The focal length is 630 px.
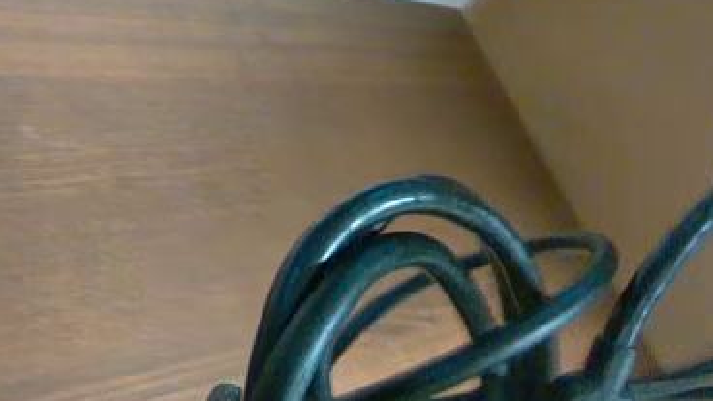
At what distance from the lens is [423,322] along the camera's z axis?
60.9 cm

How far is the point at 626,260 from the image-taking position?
0.884 meters

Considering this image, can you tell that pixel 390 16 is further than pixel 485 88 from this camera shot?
No

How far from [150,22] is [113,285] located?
0.264 metres

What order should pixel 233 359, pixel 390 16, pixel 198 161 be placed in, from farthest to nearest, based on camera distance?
pixel 390 16 > pixel 198 161 > pixel 233 359

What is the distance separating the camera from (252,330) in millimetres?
478

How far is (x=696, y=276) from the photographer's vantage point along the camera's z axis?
835mm

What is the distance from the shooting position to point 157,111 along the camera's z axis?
0.516 metres

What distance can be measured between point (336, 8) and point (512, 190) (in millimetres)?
321

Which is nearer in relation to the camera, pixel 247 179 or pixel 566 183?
pixel 247 179

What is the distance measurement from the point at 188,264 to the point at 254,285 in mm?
59

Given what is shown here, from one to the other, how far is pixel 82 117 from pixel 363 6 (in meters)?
0.452

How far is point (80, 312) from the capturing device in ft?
1.296

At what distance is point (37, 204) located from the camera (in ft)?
1.341

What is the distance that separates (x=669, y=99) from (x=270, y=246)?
57.8cm

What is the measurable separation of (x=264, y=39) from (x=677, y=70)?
521 millimetres

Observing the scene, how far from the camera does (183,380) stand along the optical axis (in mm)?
421

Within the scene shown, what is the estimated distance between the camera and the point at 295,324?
0.304ft

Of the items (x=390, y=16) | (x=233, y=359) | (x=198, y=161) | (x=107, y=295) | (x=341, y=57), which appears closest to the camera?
(x=107, y=295)

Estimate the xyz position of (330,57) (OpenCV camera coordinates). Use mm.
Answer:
(-32, -162, 714)

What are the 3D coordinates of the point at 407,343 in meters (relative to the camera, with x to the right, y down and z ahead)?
(0.044, 0.130, 0.582)

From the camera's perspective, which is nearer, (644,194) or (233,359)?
(233,359)

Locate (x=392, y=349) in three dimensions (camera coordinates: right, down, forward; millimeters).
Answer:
(30, 132, 565)
